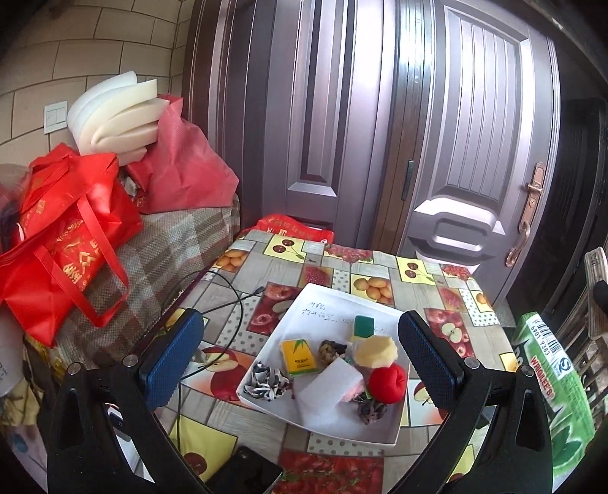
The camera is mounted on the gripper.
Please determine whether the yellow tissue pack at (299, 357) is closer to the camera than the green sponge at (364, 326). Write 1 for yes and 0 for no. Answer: 1
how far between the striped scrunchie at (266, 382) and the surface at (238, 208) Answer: 63.9cm
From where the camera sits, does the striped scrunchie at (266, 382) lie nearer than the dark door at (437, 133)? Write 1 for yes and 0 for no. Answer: 1
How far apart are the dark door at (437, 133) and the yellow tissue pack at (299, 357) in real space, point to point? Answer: 90.2cm
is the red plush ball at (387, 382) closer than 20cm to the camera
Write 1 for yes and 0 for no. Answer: 0
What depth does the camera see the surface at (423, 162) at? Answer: 79.5cm
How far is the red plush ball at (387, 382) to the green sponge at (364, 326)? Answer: 15.8cm
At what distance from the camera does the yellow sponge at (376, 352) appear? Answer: 33.7cm
